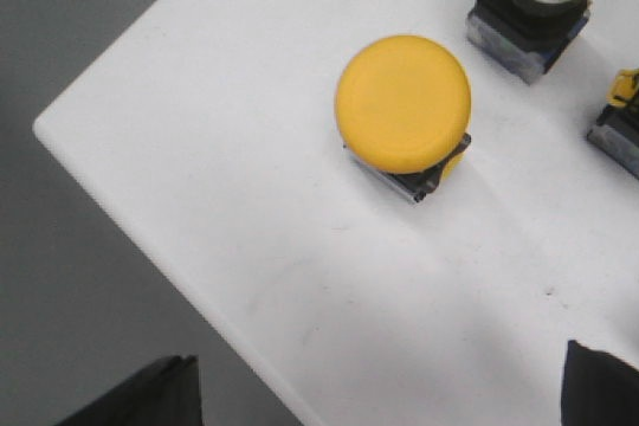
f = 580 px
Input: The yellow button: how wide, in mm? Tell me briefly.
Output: 37 millimetres wide.
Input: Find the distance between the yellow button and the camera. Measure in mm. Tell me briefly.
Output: Around 160 millimetres.
